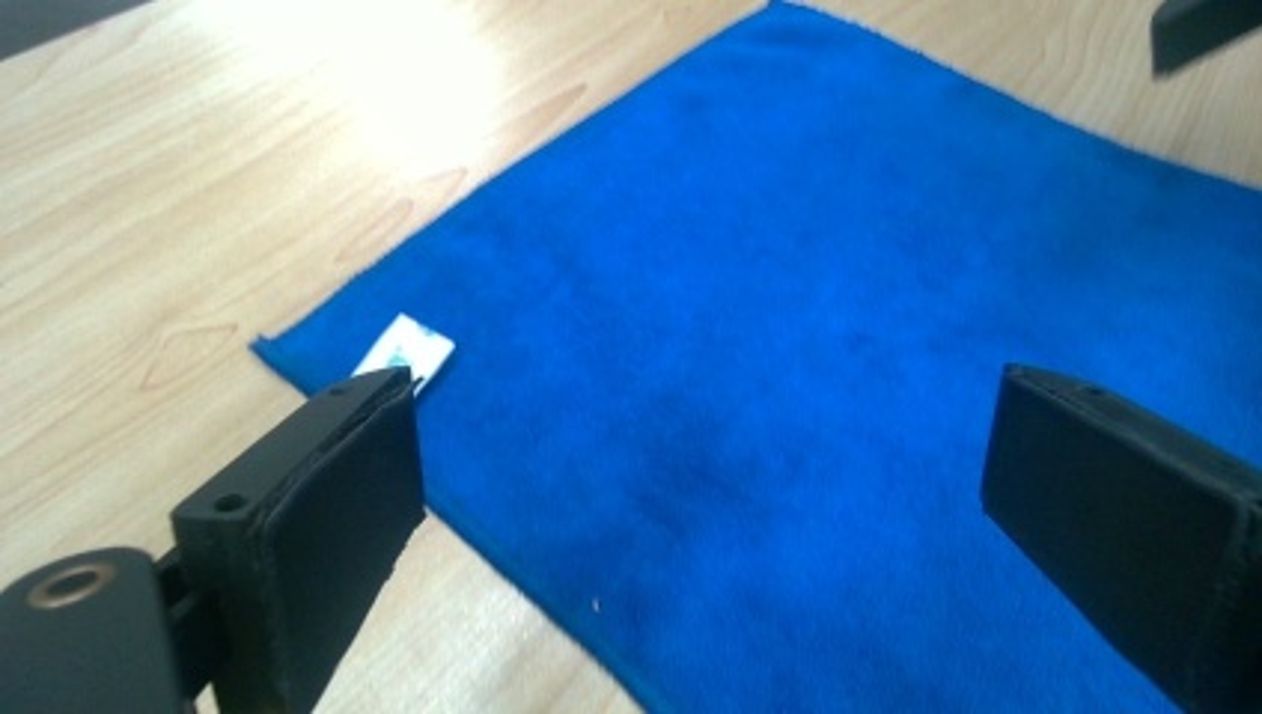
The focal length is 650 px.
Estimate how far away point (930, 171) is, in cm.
26.3
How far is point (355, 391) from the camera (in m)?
0.084
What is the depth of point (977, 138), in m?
0.276
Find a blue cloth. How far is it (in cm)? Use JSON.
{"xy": [739, 290], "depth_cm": 22.5}
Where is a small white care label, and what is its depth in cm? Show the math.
Pixel: (409, 346)
Opposite edges: (378, 340), (433, 377)
Apparent span = √((433 − 378)² + (377 − 340)²) = 66 px
True span ≈ 2.1 cm
Distance from the camera = focal length × true span ÷ apparent span = 650 × 2.1 ÷ 66 = 20.7 cm
